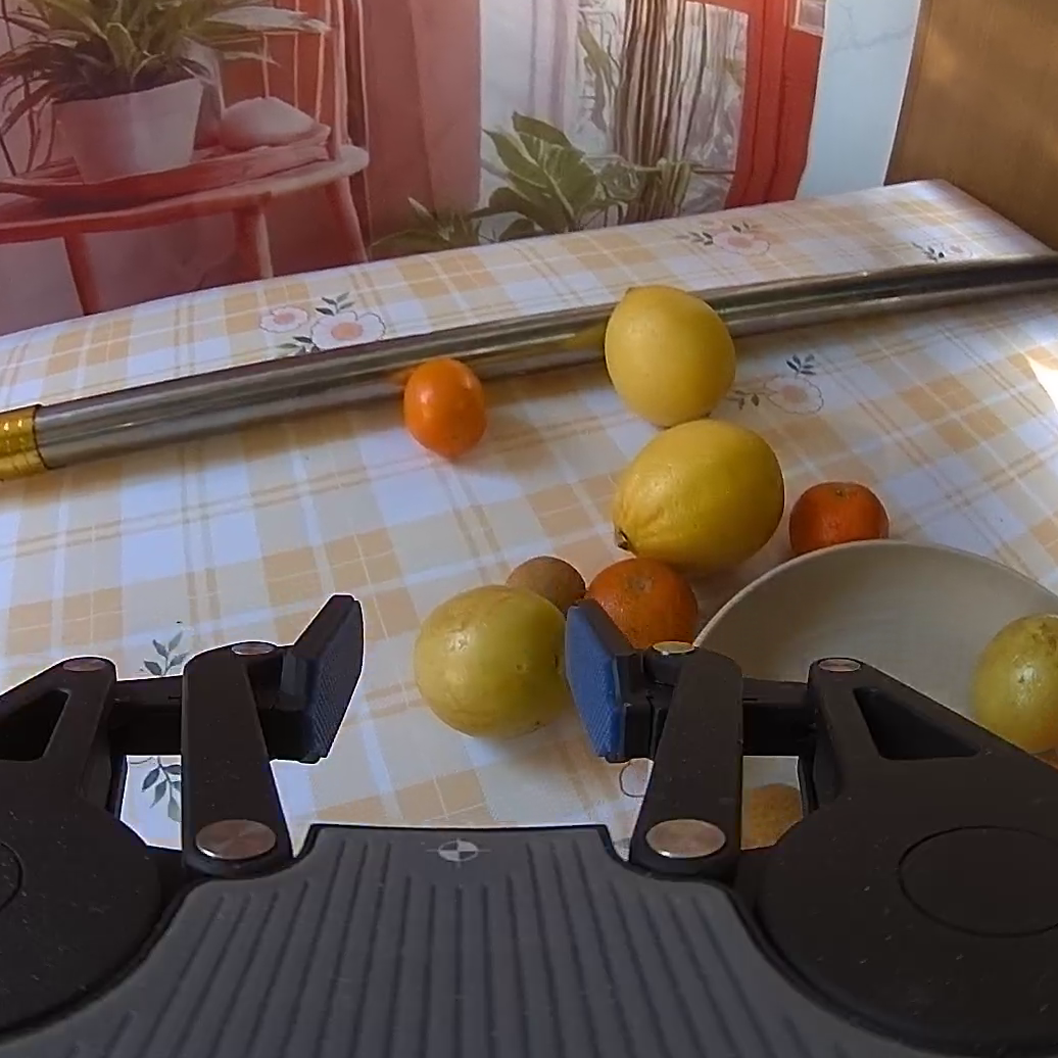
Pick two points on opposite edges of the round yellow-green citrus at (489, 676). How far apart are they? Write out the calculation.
Physical span ≈ 4.4 cm
Edge pixels: (486, 585), (492, 737)
Span in the image = √((492 - 486)² + (737 - 585)²) = 152 px
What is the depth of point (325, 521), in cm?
29.3
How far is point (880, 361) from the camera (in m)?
0.37
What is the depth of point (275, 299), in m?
0.42
